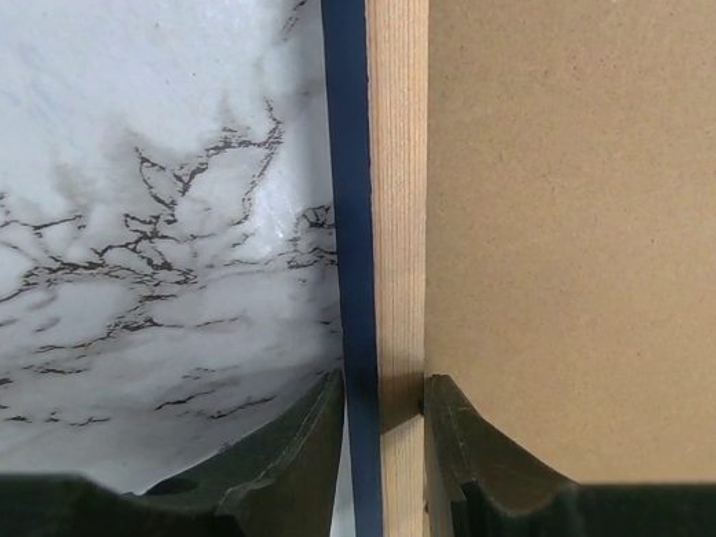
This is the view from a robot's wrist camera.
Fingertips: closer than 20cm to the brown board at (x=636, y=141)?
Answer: Yes.
